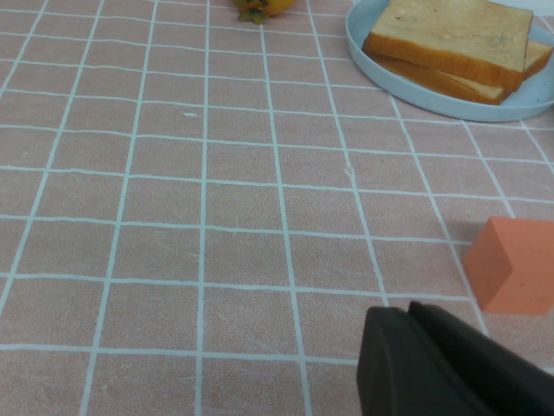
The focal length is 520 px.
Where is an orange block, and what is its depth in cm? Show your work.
Position in the image: (515, 266)
Opposite edges: (514, 313), (518, 219)
Size in pixels = sqrt((518 - 514)**2 + (313 - 219)**2) = 94 px
Real size ~ 4.9 cm
Distance from the camera = focal length * real size / size in pixels = 520 * 4.9 / 94 = 27.1 cm
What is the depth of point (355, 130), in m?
0.379
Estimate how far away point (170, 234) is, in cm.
29.7
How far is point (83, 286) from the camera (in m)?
0.268
